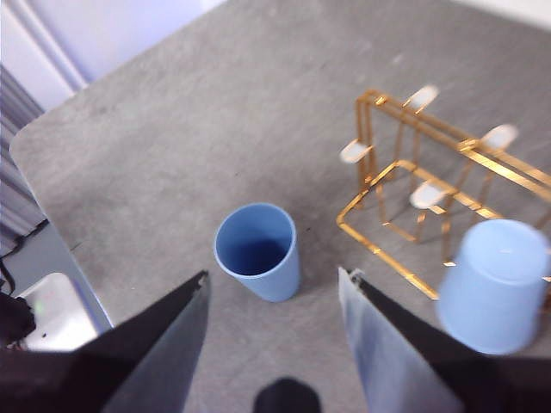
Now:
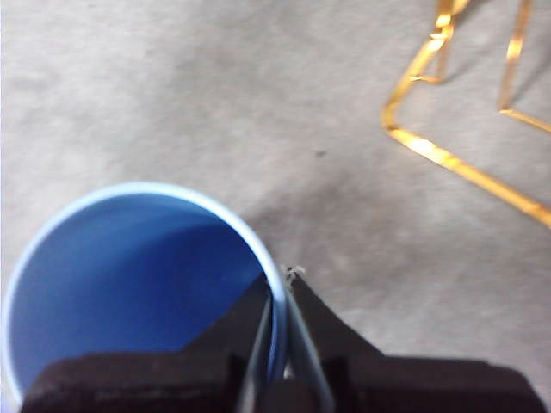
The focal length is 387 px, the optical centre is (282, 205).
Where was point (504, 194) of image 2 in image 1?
[380, 254]
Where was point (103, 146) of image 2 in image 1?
[204, 210]
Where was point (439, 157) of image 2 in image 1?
[357, 237]
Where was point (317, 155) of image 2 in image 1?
[306, 229]
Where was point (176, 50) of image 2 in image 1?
[250, 175]
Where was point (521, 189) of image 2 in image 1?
[387, 254]
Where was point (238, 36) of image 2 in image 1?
[280, 175]
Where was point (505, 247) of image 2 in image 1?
[378, 275]
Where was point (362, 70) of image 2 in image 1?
[331, 198]
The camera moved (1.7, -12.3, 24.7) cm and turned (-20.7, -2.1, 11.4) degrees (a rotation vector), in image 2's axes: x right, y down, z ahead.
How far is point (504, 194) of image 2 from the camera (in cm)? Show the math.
Same point in image 1: (380, 254)
Lens distortion: small
Corrected for the turn = (380, 254) rotated by (20.7, 2.1, -11.4) degrees = (392, 90)
Disparity in x = 392 - 504 = -112 px
Pixels from centre = 392 - 282 = 110 px
Depth = (focal length × move right - pixels from centre × move ahead) / disparity = (387 × 1.7 - 110 × 24.7) / (-112) = (657.9 - 2717) / (-112) = -2059.1 / (-112) = 18.4 cm
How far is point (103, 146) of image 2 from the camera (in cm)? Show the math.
Same point in image 1: (204, 210)
Lens distortion: small
Corrected for the turn = (204, 210) rotated by (20.7, 2.1, -11.4) degrees = (203, 81)
Disparity in x = 203 - 103 = 100 px
Pixels from centre = 203 - 282 = -79 px
Depth = (focal length × move right - pixels from centre × move ahead) / disparity = (387 × 1.7 - (-79) × 24.7) / 100 = (657.9 - (-1951.3)) / 100 = 2609.2 / 100 = 26.1 cm
